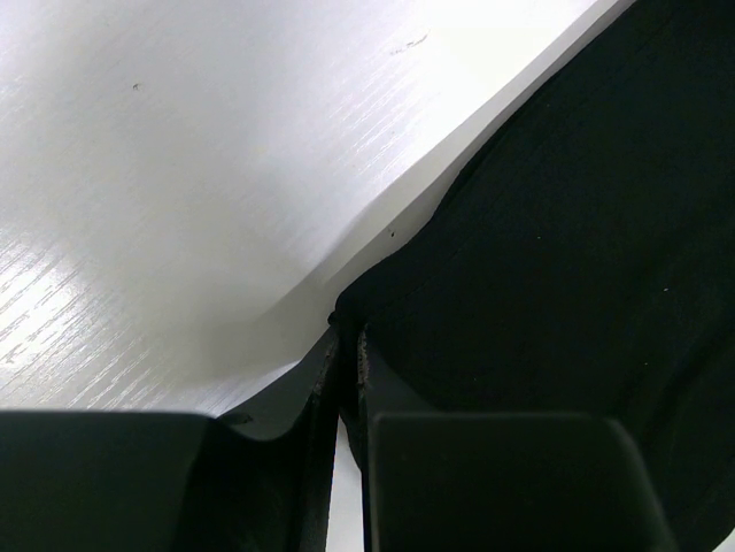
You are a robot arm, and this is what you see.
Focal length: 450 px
Compare the spot at pixel x=656, y=56 with the spot at pixel x=351, y=45: which one is closer to the camera? Answer in a sentence.
The spot at pixel x=351, y=45 is closer to the camera.

Along the viewing direction, how far away is the spot at pixel x=128, y=420? Answer in a sentence.
The depth is 3 centimetres.

What distance is there between the spot at pixel x=696, y=101 and the spot at pixel x=351, y=45? Tell me briefly.
Approximately 15 centimetres.

